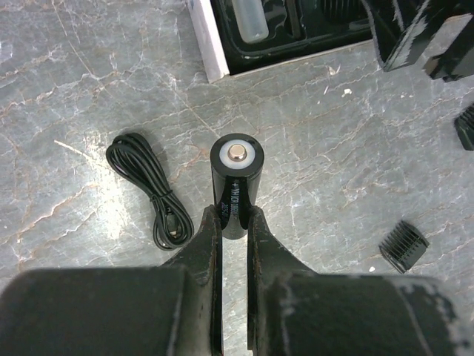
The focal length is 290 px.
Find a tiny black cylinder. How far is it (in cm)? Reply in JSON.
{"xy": [235, 182], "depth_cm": 10.6}
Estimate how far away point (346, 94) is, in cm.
27.5
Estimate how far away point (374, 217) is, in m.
0.318
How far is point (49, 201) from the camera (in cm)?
23.1
